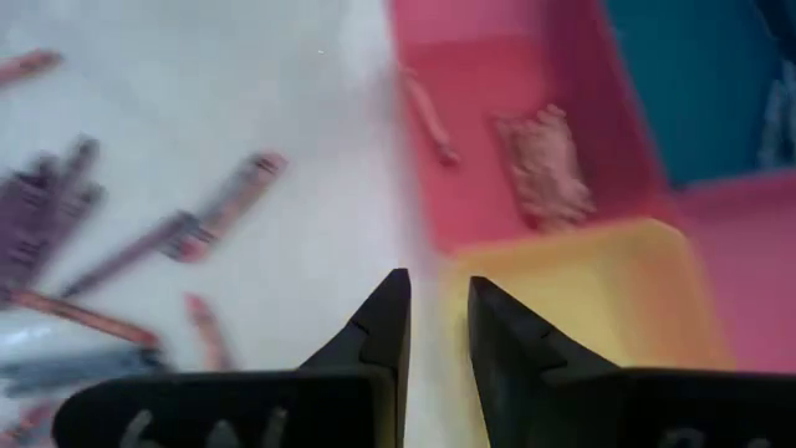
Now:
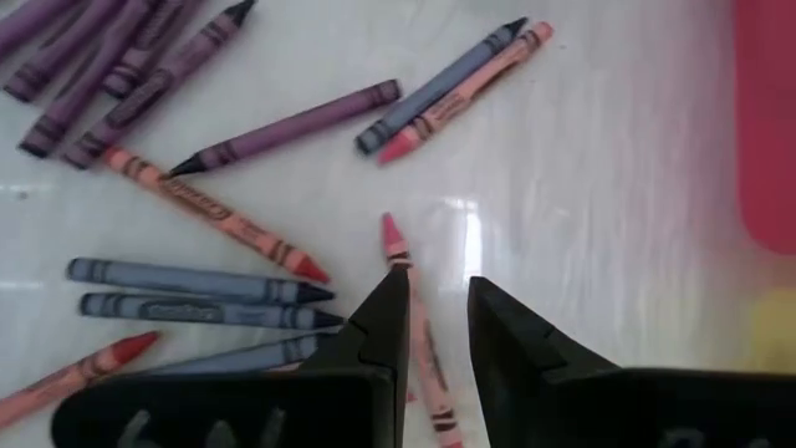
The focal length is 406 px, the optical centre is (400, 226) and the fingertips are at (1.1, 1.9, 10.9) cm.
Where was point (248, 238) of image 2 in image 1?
[107, 328]
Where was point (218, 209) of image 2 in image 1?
[87, 315]
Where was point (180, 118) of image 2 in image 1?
[59, 265]
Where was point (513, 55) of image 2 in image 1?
[256, 179]
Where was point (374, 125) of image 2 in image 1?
[171, 241]
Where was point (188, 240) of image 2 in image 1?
[70, 338]
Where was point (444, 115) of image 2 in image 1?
[221, 226]
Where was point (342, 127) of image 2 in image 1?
[158, 247]
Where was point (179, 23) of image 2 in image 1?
[50, 210]
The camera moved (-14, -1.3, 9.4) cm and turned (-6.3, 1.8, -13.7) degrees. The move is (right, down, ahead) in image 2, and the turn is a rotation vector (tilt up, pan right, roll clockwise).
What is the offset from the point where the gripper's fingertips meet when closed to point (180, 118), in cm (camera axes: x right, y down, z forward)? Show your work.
Match in image 1: (59, 265)
Lens distortion: small
Corrected for the turn = (59, 265) rotated by (6.3, -1.8, 13.7) degrees = (40, 135)
Shift in x = 40 − 180 = -140 px
Pixels from centre = 40 − 400 = -360 px
Depth = (focal length × move right − pixels from centre × move ahead) / shift = (406 × (-14) − (-360) × 9.4) / (-140) = (-5684 − (-3384)) / (-140) = -2300 / (-140) = 16.4 cm
Right of the camera = (x − centre x) × depth / focal length = (180 − 400) × 16.4 / 406 = -8.9 cm
Down from the camera = (y − centre y) × depth / focal length = (118 − 226) × 16.4 / 406 = -4.4 cm
Offset = (right, down, depth) − fingertips = (-8.9, -4.4, 16.4) − (1.1, 1.9, 10.9) = (-10.0, -6.3, 5.5) cm
Would closing now pinch that exact spot? no
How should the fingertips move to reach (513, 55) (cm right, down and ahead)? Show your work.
Match in image 1: (256, 179)
Lens distortion: small
Corrected for the turn = (256, 179) rotated by (6.3, -1.8, 13.7) degrees = (259, 97)
Shift in x = 259 − 513 = -254 px
Pixels from centre = 259 − 400 = -141 px
Depth = (focal length × move right − pixels from centre × move ahead) / shift = (406 × (-14) − (-141) × 9.4) / (-254) = (-5684 − (-1325.4)) / (-254) = -4358.6 / (-254) = 17.2 cm
Right of the camera = (x − centre x) × depth / focal length = (513 − 400) × 17.2 / 406 = 4.8 cm
Down from the camera = (y − centre y) × depth / focal length = (55 − 226) × 17.2 / 406 = -7.2 cm
Offset = (right, down, depth) − fingertips = (4.8, -7.2, 17.2) − (1.1, 1.9, 10.9) = (3.7, -9.1, 6.3) cm
Would closing now pinch that exact spot? no
